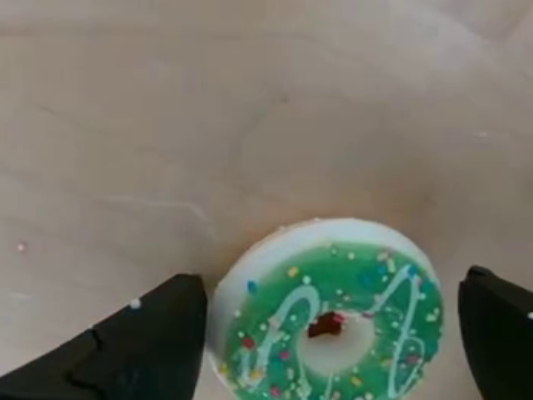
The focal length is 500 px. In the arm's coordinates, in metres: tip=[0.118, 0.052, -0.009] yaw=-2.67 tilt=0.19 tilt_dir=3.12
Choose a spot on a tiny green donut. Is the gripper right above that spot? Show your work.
Tiny green donut: at (337, 270)
Spot straight below the gripper: (332, 286)
Error right in the picture ≈ -0.003 m
Error up in the picture ≈ 0.013 m
Picture right, in the arm's axes = (cos(yaw), sin(yaw)) = (cos(-2.67), sin(-2.67)) = (-0.891, -0.454)
Picture up, in the arm's axes = (-sin(yaw), cos(yaw)) = (0.454, -0.891)
Move = error right × picture right + error up × picture up = -0.003 × (-0.891, -0.454) + 0.013 × (0.454, -0.891) = (0.009, -0.010) m
Goal = tip + move = (0.118, 0.052) + (0.009, -0.010) = (0.127, 0.042) m
Distance to move = √(0.009² + (-0.010)²) = 0.013 m
Lined up (within 0.02 m)? 0.013 < 0.02, so yes
